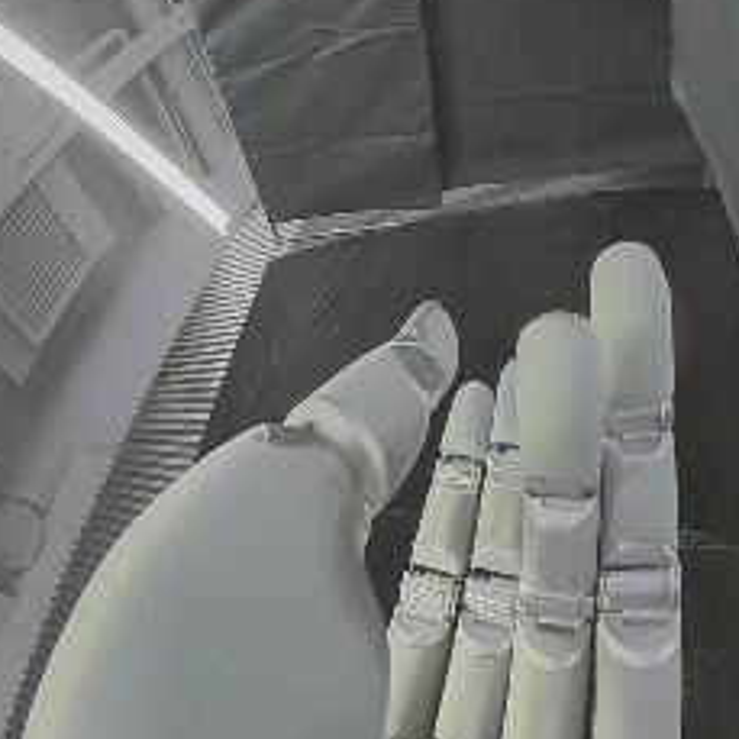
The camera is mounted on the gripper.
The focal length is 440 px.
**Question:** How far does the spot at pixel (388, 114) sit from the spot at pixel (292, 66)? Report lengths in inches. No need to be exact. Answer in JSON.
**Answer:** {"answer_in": 12}

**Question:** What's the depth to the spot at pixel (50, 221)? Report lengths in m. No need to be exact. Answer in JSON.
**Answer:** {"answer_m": 1.60}

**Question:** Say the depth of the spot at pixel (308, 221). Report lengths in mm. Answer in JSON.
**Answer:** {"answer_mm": 1656}

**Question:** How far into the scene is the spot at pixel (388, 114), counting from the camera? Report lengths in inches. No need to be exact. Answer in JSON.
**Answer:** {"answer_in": 49}

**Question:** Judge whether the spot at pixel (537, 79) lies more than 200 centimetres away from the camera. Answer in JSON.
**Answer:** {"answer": false}

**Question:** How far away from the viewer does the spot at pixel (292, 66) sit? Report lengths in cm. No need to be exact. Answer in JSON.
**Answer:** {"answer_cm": 123}

